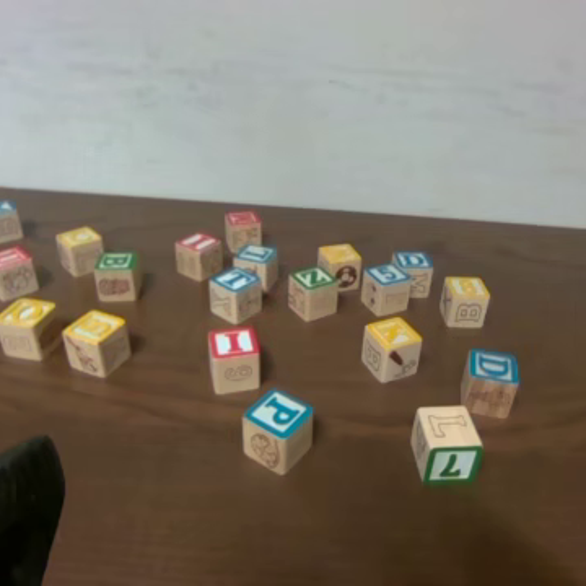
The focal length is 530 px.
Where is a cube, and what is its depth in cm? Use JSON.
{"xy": [280, 415], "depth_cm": 29.3}
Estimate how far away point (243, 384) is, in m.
0.349
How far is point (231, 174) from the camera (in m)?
0.605
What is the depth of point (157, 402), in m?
0.339
